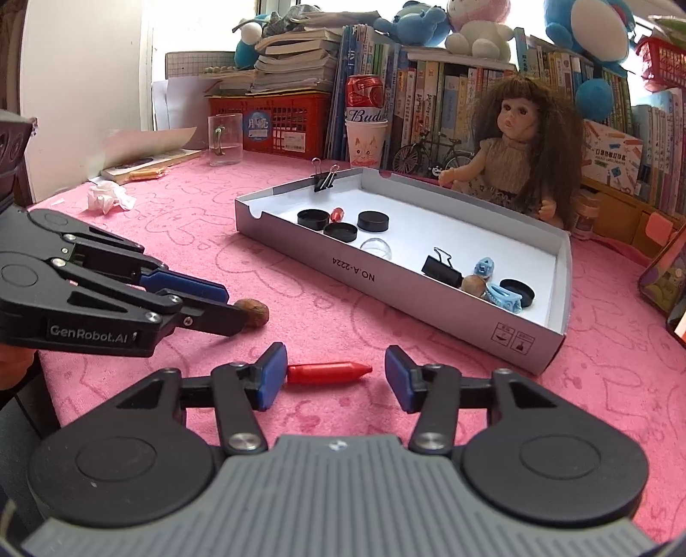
**Guess how far pixel x=184, y=188 is from the lens. Roughly is fine.**
Maybe 45 centimeters.

**What's the z-distance of pixel x=490, y=25 from the camera? Roughly is fine.**
It's 43 centimeters away.

**Is pixel x=105, y=118 nearer the camera than pixel x=406, y=475, or is it the reverse?**
pixel x=406, y=475

